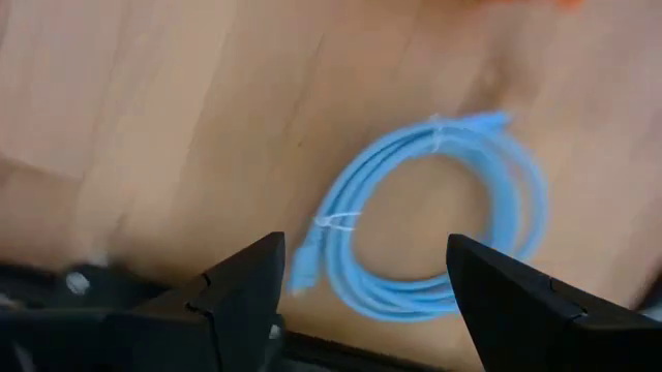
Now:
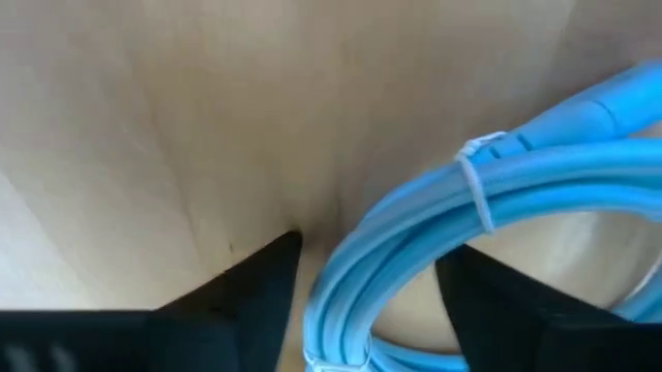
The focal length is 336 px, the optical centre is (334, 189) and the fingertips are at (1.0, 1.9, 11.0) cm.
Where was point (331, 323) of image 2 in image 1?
[339, 202]
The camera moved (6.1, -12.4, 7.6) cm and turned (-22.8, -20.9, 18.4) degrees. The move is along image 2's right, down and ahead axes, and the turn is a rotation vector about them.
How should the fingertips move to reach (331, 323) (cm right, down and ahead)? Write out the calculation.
In image 1: (339, 202)
Lens distortion: small
With the camera's turn undone = (339, 202) rotated by (22.8, 20.9, -18.4) degrees = (453, 34)
Parallax in y = 34 − 323 = -289 px
Pixels from centre = 34 − 189 = -155 px
Depth = (focal length × move down − pixels from centre × move ahead) / parallax = (336 × (-12.4) − (-155) × 7.6) / (-289) = (-4166.4 − (-1178)) / (-289) = -2988.4 / (-289) = 10.3 cm
Right of the camera = (x − centre x) × depth / focal length = (331 − 334) × 10.3 / 336 = -0.1 cm
Down from the camera = (y − centre y) × depth / focal length = (323 − 189) × 10.3 / 336 = 4.1 cm
From the fingertips = (right, down, depth) − fingertips = (-0.1, 4.1, 10.3) − (1.0, 1.9, 11.0) = (-1.1, 2.2, -0.7) cm
Between the fingers? no
